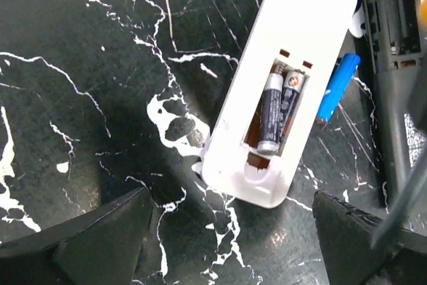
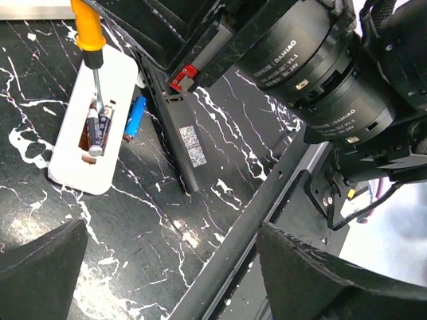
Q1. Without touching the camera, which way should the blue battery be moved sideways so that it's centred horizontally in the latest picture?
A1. right

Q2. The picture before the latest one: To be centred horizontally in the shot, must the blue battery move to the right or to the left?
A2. left

